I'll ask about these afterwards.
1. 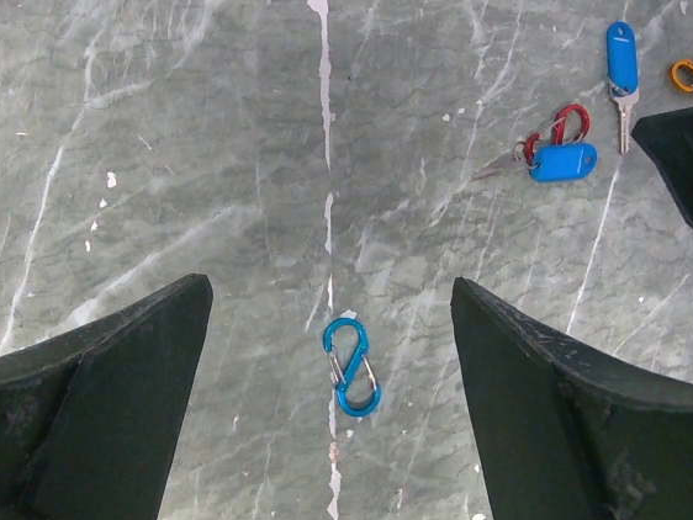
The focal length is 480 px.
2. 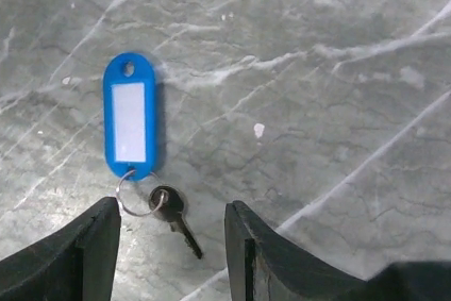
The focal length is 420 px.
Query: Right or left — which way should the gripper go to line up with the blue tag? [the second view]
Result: left
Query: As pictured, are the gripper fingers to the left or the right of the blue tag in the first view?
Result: left
